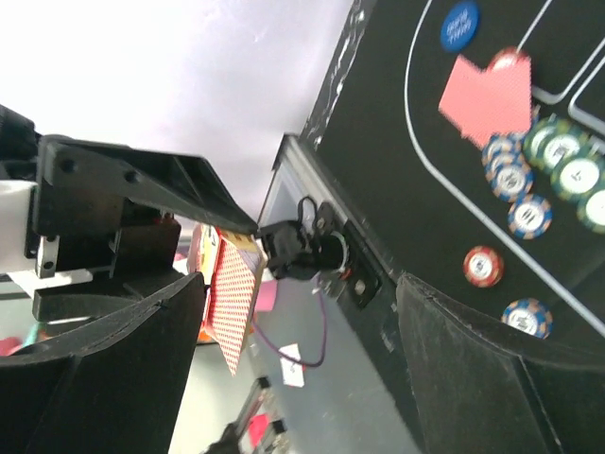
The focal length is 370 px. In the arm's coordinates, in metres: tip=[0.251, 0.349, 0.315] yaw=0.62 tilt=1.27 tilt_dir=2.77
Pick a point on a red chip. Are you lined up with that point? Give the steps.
Red chip: at (484, 265)
Where the gripper would land if it went straight down: right of the picture
Gap right in the picture ≈ -0.114 m
Gap up in the picture ≈ -0.002 m
Picture right, in the arm's axes = (cos(yaw), sin(yaw)) = (cos(0.62), sin(0.62)) = (0.814, 0.581)
Picture up, in the arm's axes = (-sin(yaw), cos(yaw)) = (-0.581, 0.814)
Move = gap right × picture right + gap up × picture up = -0.114 × (0.814, 0.581) + (-0.002) × (-0.581, 0.814) = (-0.092, -0.068) m
Goal = tip + move = (0.251, 0.349) + (-0.092, -0.068) = (0.159, 0.281) m
Length of the move = √((-0.092)² + (-0.068)²) = 0.114 m
Lined up (within 0.02 m)? 0.114 ≥ 0.02, so no
